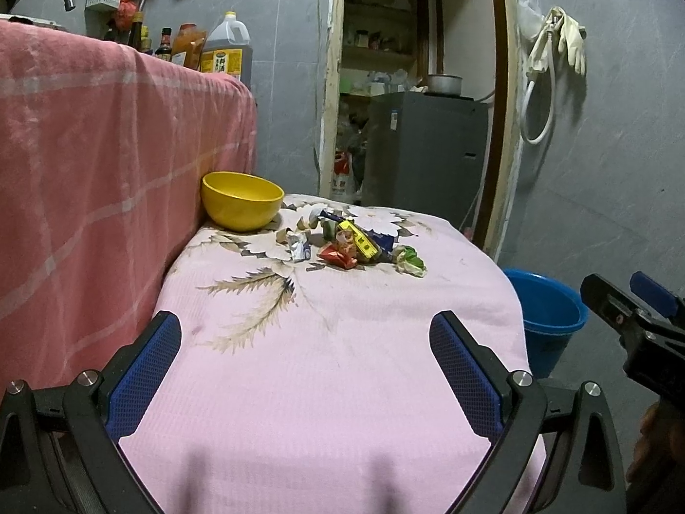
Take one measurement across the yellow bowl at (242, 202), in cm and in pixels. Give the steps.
Real span: about 12.4 cm
Edges: (201, 193), (278, 211)
Span in pixels = sqrt((278 - 201)^2 + (211 - 193)^2) = 79 px
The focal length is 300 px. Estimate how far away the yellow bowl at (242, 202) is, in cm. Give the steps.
Depth = focal length * real span / span in pixels = 300 * 12.4 / 79 = 47.1 cm
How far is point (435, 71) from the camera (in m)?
1.808
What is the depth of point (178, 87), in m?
0.285
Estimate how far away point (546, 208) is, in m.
0.842
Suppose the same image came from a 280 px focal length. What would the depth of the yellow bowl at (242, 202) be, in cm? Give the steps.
Depth = focal length * real span / span in pixels = 280 * 12.4 / 79 = 43.9 cm
